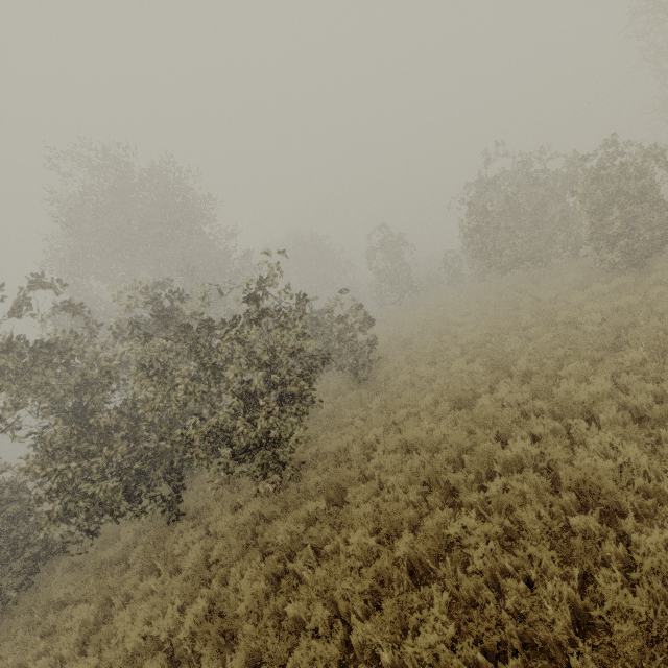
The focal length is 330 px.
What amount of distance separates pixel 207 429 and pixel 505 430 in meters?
6.42

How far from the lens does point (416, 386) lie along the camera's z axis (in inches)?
430

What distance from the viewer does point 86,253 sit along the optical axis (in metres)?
20.8

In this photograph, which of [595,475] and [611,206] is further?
[611,206]

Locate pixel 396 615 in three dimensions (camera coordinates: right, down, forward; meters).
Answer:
(0.78, 3.52, 4.18)

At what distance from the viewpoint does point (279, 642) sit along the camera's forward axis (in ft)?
15.3

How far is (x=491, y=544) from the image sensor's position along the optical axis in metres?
4.43

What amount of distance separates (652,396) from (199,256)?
2455cm

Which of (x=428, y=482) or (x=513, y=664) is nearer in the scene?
(x=513, y=664)

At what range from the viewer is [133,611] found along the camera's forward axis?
6773 mm

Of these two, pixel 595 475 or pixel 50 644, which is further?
pixel 50 644

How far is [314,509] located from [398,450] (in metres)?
2.32

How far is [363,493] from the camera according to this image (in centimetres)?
709

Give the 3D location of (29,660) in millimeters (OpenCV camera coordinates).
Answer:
(-6224, 6672, 6832)

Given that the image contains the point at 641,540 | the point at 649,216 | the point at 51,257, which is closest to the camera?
the point at 641,540

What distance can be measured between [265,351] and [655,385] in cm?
767

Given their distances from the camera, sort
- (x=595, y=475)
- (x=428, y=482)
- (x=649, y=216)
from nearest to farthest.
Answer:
1. (x=595, y=475)
2. (x=428, y=482)
3. (x=649, y=216)

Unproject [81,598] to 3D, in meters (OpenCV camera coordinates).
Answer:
(-6.00, 6.30, 7.95)

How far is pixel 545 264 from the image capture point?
17.6 m

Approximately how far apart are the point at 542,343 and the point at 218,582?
976 cm

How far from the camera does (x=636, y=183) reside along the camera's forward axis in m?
10.7

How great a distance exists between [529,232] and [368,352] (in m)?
11.6

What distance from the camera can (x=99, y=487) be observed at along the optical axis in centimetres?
796
